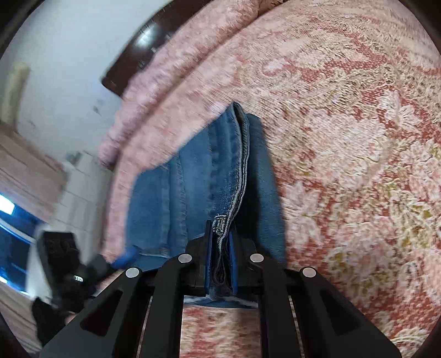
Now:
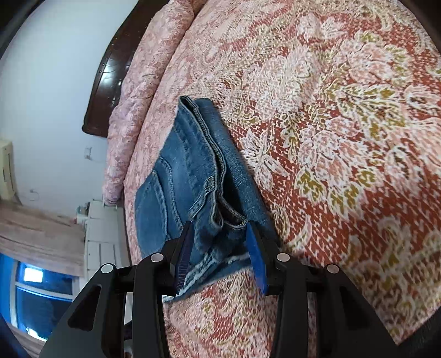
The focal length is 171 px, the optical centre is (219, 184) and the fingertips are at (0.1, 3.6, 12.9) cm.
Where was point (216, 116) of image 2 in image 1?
[262, 142]
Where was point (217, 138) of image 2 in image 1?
[256, 171]
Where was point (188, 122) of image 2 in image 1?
[231, 135]
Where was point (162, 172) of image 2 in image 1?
[174, 171]
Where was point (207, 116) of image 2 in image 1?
[255, 140]
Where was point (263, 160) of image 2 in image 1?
[304, 220]
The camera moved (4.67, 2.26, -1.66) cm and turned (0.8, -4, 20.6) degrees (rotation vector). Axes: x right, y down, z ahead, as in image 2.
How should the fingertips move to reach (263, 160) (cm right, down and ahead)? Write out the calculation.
In image 1: (304, 220)
Lens distortion: too large to triangulate
Depth ≈ 12.9 cm
Right of the camera = (x - centre x) · depth / focal length = (263 - 219) · 12.9 / 171 = 3.3 cm
Down from the camera = (y - centre y) · depth / focal length = (160 - 184) · 12.9 / 171 = -1.8 cm
From the fingertips = (right, down, depth) - fingertips = (3.3, -1.8, 12.9) - (0.1, 3.6, 12.9) = (3.2, -5.4, 0.0) cm
Would closing now pinch that exact spot? no
